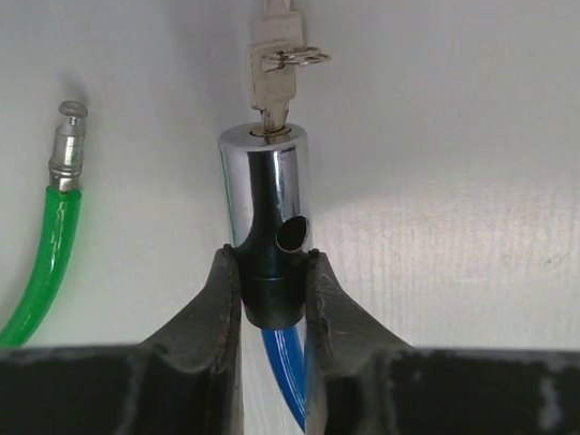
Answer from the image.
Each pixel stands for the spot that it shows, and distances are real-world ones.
measured distance pixel 98,337 to pixel 577,263 - 20 cm
pixel 494,169 z-depth - 15 cm
pixel 162,102 distance to camera - 16 cm
pixel 323,289 depth - 11 cm
depth of pixel 577,263 - 16 cm
pixel 550,35 depth - 13 cm
